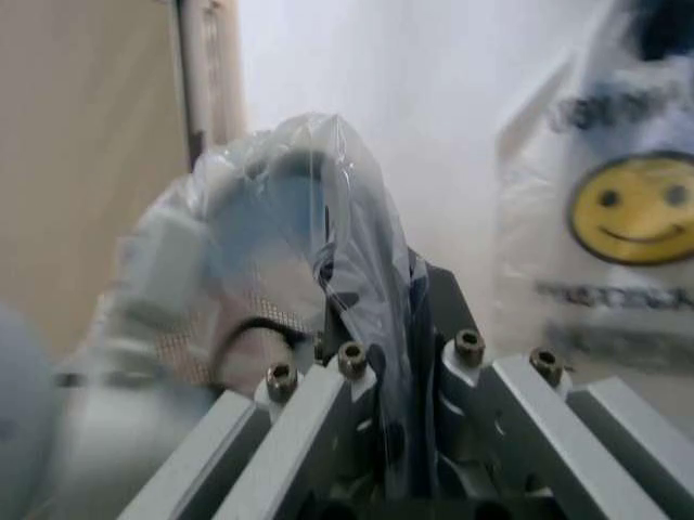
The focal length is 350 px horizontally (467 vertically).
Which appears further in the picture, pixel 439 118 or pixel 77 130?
pixel 77 130

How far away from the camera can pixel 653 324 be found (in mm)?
350

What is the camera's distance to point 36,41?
4.822 ft

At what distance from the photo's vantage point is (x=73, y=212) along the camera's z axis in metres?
1.49

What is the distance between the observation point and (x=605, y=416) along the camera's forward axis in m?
0.07

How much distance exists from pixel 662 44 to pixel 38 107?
6.249ft

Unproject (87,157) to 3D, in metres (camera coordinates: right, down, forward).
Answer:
(-1.121, -0.343, 1.526)

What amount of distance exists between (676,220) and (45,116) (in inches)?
75.73

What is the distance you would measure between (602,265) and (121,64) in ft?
6.55

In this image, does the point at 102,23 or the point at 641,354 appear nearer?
the point at 641,354

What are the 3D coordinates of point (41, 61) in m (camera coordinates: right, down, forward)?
(-1.254, -0.626, 1.450)

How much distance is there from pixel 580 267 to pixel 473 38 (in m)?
0.26

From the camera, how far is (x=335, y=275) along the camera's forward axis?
116mm

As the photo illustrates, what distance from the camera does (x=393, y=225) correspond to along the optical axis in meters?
0.12

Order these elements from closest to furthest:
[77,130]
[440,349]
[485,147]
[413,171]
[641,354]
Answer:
[440,349]
[641,354]
[485,147]
[413,171]
[77,130]

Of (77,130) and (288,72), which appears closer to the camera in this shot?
(288,72)

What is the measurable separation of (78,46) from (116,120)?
0.29 metres

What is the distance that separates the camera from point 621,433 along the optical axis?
6.5 centimetres

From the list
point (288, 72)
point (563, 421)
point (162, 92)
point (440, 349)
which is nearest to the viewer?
point (563, 421)

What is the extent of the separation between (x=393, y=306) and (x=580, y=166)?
14.58 inches

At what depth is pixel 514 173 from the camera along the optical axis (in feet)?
1.44

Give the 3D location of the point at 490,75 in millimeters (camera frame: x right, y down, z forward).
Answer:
(189, -181, 453)

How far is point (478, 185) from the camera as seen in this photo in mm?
478
